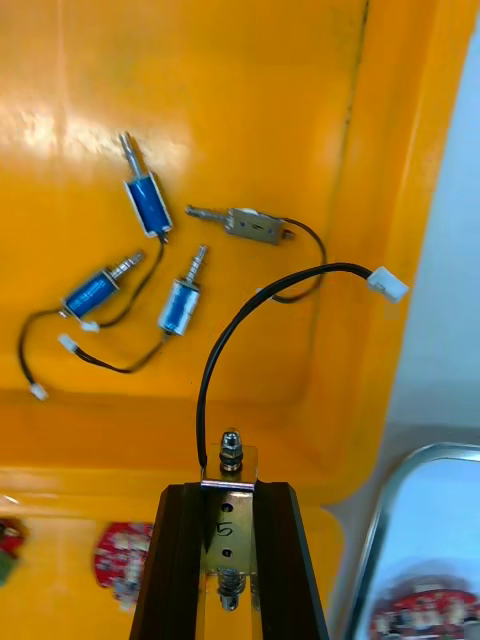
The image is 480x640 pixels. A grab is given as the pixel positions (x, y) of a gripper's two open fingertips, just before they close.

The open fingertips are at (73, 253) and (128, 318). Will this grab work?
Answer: Yes

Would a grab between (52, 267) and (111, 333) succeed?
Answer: Yes

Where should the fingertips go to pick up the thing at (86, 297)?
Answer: [[84, 257], [127, 307]]

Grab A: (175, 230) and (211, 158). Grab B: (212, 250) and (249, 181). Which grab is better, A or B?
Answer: B

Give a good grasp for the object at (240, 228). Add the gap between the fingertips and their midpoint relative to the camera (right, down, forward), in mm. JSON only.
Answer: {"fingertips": [[224, 252], [242, 185]], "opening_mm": 37, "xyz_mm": [2, -50, 218]}

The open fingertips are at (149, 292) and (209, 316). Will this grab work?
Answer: Yes

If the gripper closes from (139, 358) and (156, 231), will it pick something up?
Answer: No

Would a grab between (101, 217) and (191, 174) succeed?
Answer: Yes

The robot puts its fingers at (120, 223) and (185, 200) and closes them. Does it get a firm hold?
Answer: No

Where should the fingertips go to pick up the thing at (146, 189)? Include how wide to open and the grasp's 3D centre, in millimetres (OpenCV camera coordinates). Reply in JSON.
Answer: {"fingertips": [[134, 239], [179, 182]], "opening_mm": 39, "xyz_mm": [-40, -54, 215]}

